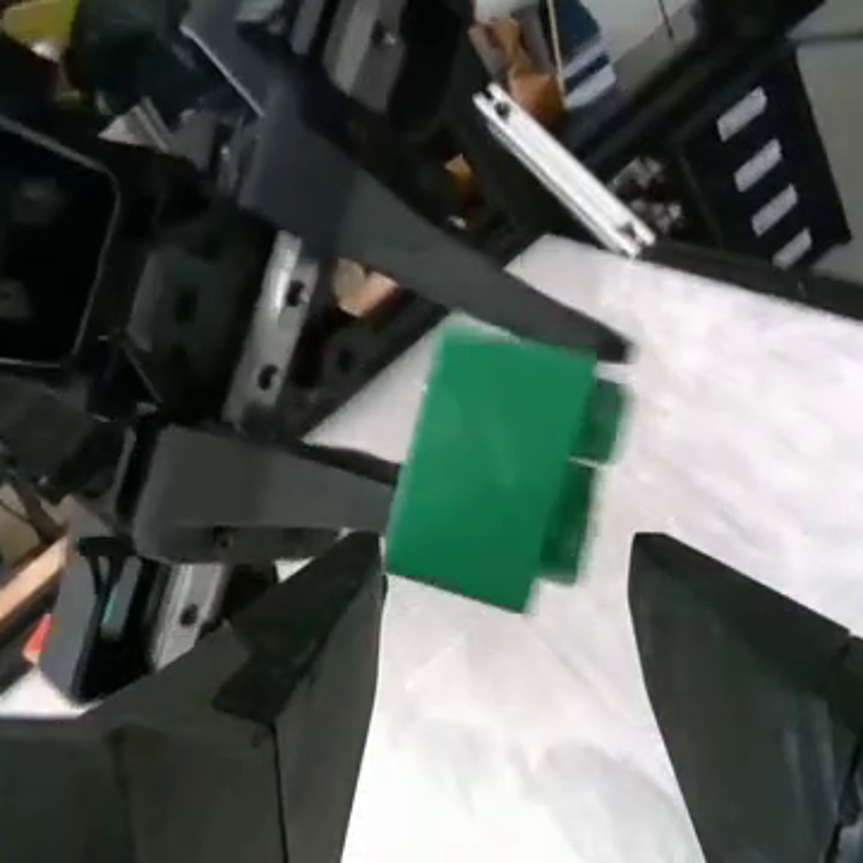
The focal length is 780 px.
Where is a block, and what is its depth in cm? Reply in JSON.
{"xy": [492, 468], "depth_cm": 9.9}
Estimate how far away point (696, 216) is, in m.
0.761
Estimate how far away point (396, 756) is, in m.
0.311
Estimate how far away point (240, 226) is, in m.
0.171
